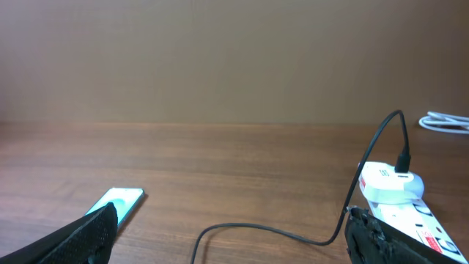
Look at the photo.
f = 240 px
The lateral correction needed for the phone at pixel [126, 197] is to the left.
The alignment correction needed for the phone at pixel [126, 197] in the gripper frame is 17 centimeters to the left and 19 centimeters down.
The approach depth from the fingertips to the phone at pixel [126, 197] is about 23 centimeters.
